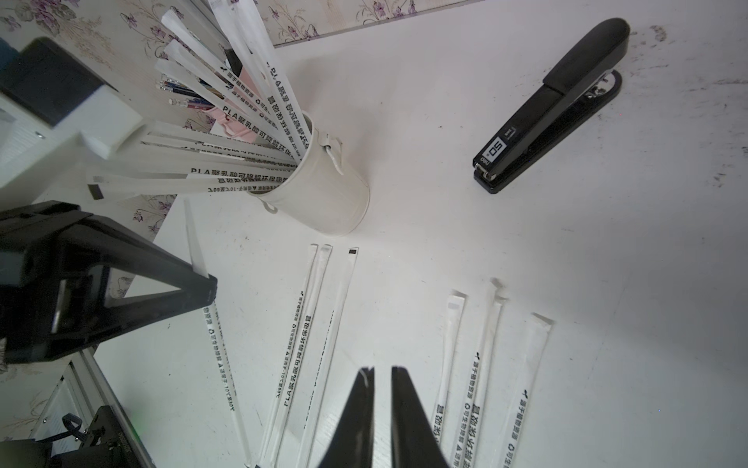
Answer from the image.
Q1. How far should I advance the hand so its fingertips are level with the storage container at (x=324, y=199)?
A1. 19.7 centimeters

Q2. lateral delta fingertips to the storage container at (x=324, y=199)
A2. Left 5.6 centimeters

